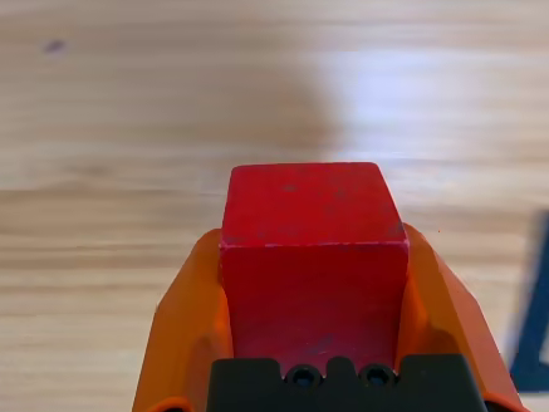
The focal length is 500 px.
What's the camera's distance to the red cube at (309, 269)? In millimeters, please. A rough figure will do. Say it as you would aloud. one hundred nine millimetres
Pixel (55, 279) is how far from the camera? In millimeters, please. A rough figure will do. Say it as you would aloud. two hundred eleven millimetres
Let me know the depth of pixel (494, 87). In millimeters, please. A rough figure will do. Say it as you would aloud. one hundred eighty-one millimetres
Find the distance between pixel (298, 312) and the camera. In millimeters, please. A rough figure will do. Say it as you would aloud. one hundred fifteen millimetres
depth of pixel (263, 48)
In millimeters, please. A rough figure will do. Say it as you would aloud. one hundred seventy-four millimetres
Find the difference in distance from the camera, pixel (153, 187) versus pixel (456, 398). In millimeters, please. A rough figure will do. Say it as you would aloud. one hundred twenty-three millimetres
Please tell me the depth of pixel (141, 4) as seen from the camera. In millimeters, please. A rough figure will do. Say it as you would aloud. one hundred sixty-seven millimetres
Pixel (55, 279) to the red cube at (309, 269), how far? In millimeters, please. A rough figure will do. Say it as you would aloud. one hundred forty-four millimetres
